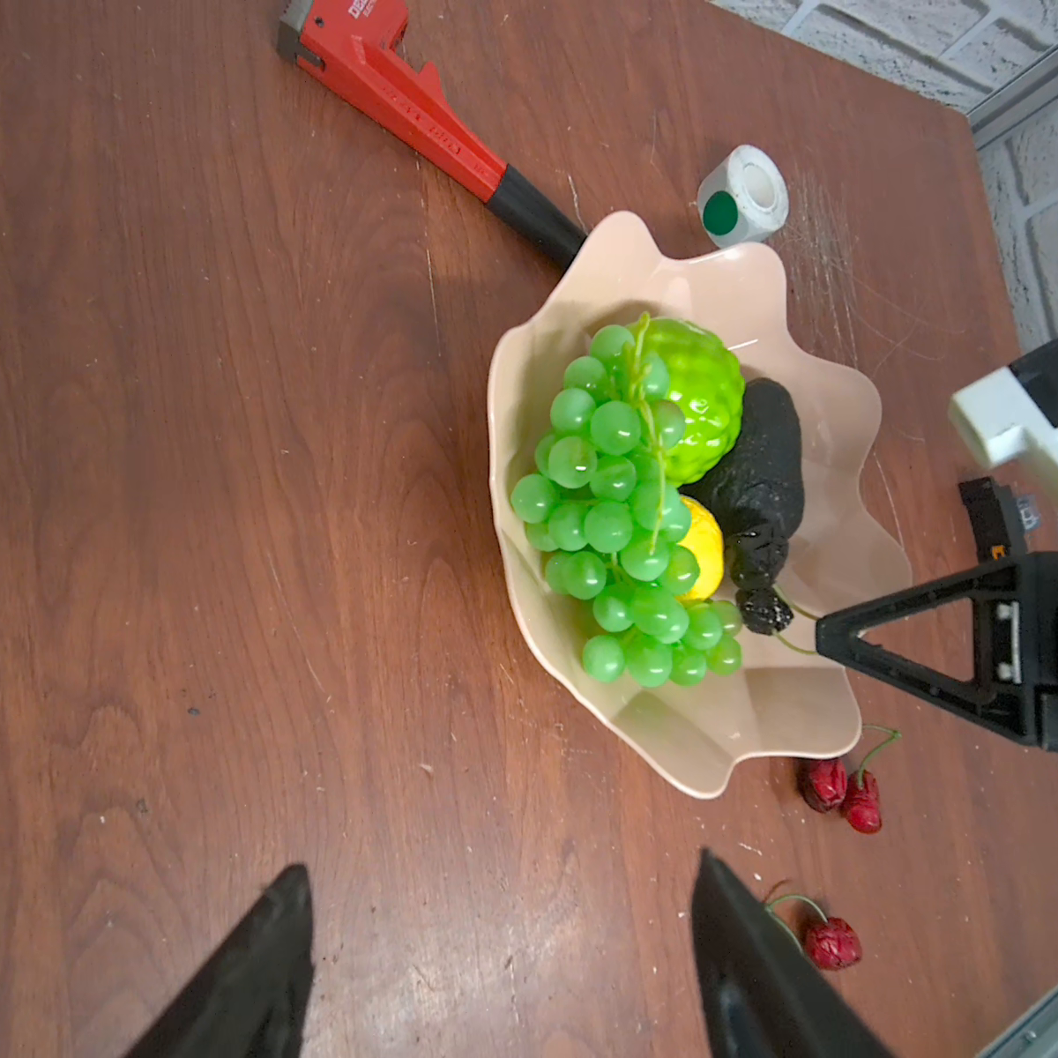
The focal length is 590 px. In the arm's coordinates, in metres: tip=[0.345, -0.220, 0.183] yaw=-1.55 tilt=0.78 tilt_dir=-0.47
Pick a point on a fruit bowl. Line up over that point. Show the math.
Fruit bowl: at (771, 711)
Spot straight below the gripper: (324, 763)
Error right in the picture ≈ 0.205 m
Error up in the picture ≈ 0.017 m
Picture right, in the arm's axes = (cos(yaw), sin(yaw)) = (cos(-1.55), sin(-1.55)) = (0.021, -1.000)
Picture up, in the arm's axes = (-sin(yaw), cos(yaw)) = (1.000, 0.021)
Move = error right · picture right + error up · picture up = 0.205 · (0.021, -1.000) + 0.017 · (1.000, 0.021) = (0.021, -0.205) m
New position = tip + move = (0.345, -0.220) + (0.021, -0.205) = (0.366, -0.425) m
Length of the move = √(0.021² + (-0.205)²) = 0.206 m
Lined up before moving (within 0.02 m)? 0.206 ≥ 0.02, so no
